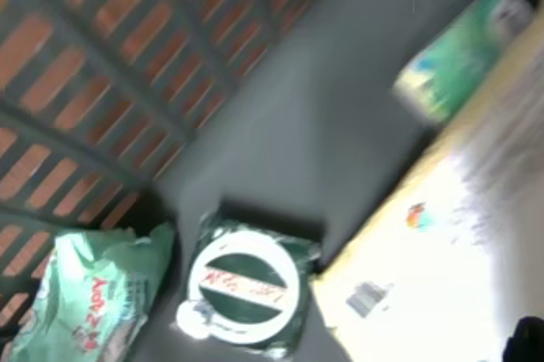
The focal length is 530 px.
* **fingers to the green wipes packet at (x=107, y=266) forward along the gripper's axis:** 13.3 centimeters
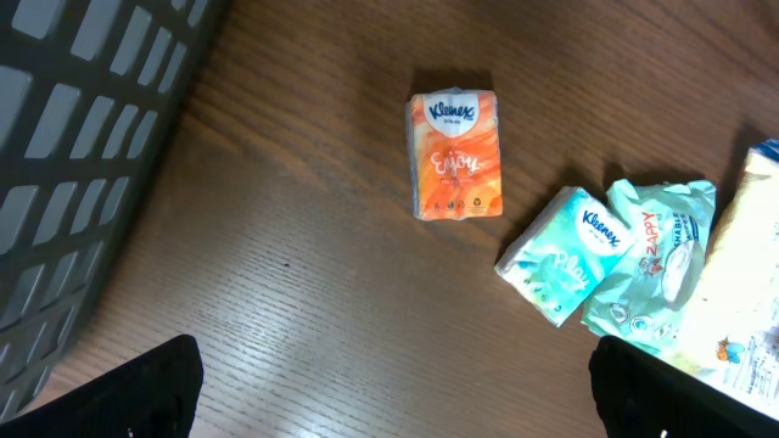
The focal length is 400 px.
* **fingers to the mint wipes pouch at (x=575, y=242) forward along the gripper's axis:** 13.7 centimeters
